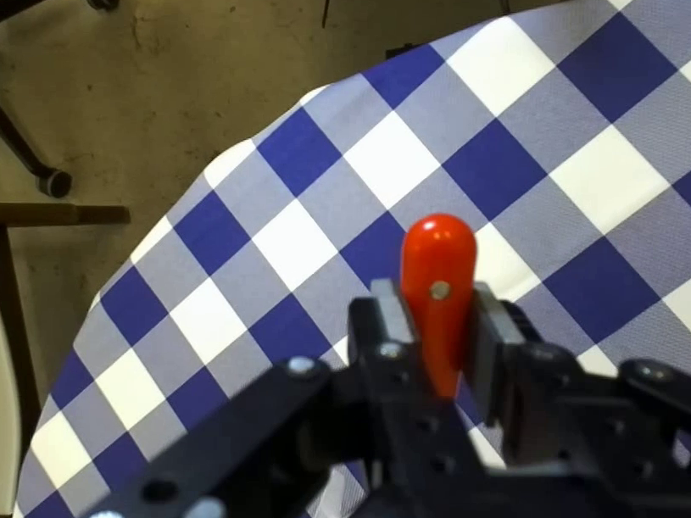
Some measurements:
Please tell me the depth of pixel <555, 19> as seen from the camera. In centimeters, please.
34.4

Not the pixel distance, the real one: how far is the red handle located at <440, 262> from pixel <555, 19>? In centimeters, please.
24.8

If I drew a straight line from pixel <226, 25> to pixel <264, 476>, how long would it be? In centimeters, please.
133.2

Under 20 centimeters from the camera, the red handle located at <440, 262>? Yes or no?
Yes

I need to know: is pixel <264, 476> over 5 centimeters from the camera? Yes or no?
Yes

Depth reading at pixel <226, 25>? In centimeters, please.
129.8

What is the depth separation between pixel <614, 315> and pixel <182, 101>, the farther of the two? In centimeters, please.
99.9

Depth to pixel <572, 201>, please. In centimeters, please.
34.4

